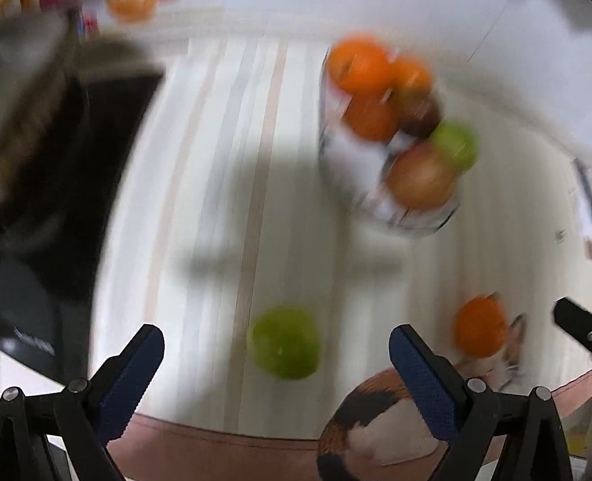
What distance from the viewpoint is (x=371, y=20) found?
0.904 ft

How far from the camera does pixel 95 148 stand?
0.251 metres

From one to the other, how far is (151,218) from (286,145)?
0.515ft

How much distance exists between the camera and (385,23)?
0.276 metres

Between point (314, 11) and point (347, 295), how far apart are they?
13.92 inches

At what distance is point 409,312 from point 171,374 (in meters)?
0.231

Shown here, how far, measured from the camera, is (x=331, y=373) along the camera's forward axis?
22.6cm

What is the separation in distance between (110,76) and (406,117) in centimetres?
40.7

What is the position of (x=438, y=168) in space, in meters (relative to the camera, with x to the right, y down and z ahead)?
(0.124, -0.063, 0.213)

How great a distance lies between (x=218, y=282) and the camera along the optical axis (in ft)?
0.774

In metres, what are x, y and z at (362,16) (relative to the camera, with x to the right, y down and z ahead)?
(0.095, -0.298, 0.271)

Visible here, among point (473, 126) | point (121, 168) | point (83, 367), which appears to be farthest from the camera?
point (473, 126)

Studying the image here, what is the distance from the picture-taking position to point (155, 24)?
0.877 feet

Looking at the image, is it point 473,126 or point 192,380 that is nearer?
point 192,380

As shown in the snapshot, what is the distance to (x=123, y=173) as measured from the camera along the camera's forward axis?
0.251 meters

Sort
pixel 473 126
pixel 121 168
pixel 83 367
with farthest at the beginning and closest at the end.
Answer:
1. pixel 473 126
2. pixel 121 168
3. pixel 83 367

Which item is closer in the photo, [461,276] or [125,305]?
[125,305]

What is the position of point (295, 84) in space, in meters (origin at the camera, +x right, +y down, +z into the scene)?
(0.002, -0.194, 0.305)

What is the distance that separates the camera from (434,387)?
0.069m

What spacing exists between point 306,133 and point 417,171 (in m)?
0.130

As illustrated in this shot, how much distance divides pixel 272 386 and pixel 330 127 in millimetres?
254

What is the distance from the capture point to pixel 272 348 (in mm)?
187

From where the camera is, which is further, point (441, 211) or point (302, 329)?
point (441, 211)
